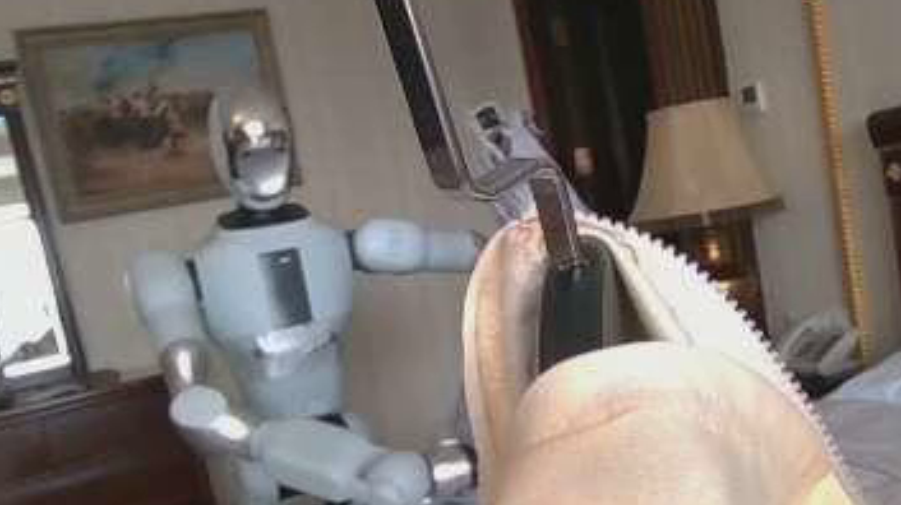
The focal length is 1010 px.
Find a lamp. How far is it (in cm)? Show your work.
Position in the image: (705, 187)
Edge pixels: (639, 195), (755, 213)
Span in pixels = sqrt((755 - 639)^2 + (213 - 195)^2) = 117 px
Real span ≈ 31.5 cm
Depth = focal length * real span / span in pixels = 1010 * 31.5 / 117 = 271.9 cm
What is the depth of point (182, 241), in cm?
344.0
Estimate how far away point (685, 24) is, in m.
2.995
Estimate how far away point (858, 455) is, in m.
1.534
